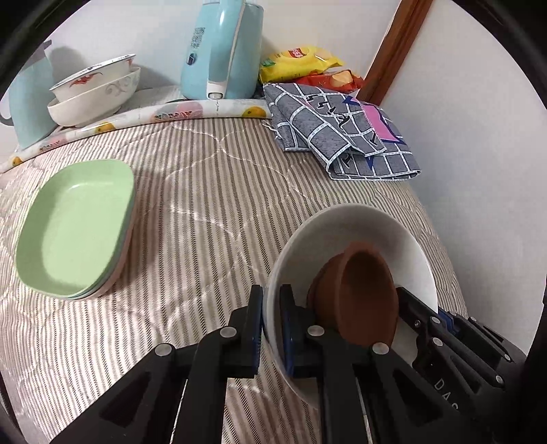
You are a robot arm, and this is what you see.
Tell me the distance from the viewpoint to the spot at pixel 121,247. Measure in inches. I'd estimate 5.2 inches.
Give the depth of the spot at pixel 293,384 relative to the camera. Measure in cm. About 7.3 centimeters.
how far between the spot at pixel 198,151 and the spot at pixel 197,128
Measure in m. roughly 0.058 meters
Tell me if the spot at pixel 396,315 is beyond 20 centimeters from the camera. no
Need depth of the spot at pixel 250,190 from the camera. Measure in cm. Maybe 22.9 centimeters.
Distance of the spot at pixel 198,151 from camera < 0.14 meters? no
